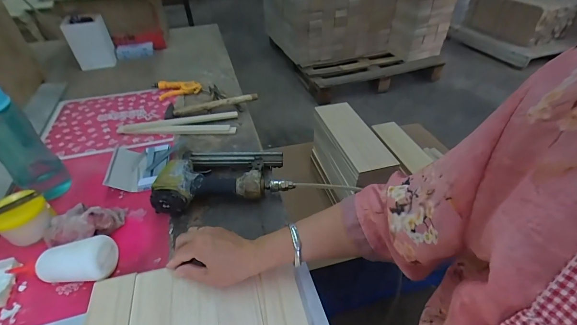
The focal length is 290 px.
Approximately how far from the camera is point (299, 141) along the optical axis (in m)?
1.89

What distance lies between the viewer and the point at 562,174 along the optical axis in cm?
15.4

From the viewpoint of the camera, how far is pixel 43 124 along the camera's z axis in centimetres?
76.8

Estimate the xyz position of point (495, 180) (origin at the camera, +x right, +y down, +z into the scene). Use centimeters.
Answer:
(13.9, 1.2, 19.5)

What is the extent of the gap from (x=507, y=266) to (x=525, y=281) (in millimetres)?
11

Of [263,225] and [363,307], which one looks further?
[363,307]

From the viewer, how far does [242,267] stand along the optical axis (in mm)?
398

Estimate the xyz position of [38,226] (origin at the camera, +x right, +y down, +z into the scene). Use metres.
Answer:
(-0.434, 0.110, 0.501)

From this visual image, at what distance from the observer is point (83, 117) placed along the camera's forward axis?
0.79m

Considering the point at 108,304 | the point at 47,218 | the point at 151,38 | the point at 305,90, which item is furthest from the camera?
the point at 305,90

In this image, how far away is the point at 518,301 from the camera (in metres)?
0.17

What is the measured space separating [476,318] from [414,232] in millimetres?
91

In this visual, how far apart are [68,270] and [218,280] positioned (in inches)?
8.65

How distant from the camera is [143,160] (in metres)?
0.65

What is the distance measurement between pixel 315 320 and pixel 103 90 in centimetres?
102.5

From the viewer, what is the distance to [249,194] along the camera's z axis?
1.738 ft

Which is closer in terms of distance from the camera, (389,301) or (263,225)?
(263,225)

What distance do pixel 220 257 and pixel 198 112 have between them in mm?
476

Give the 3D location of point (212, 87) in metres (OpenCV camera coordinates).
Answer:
(-0.229, -0.224, 0.866)

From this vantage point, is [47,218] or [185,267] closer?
[185,267]

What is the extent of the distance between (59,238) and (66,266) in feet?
0.32

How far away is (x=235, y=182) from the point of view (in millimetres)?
533

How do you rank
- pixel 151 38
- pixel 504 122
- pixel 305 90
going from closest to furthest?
1. pixel 504 122
2. pixel 151 38
3. pixel 305 90
